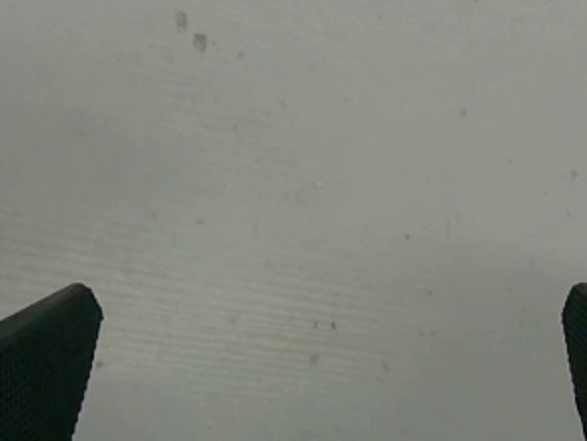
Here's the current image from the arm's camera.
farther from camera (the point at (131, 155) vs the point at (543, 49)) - the point at (543, 49)
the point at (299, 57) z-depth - 341 millimetres
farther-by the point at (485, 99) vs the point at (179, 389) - 89 millimetres
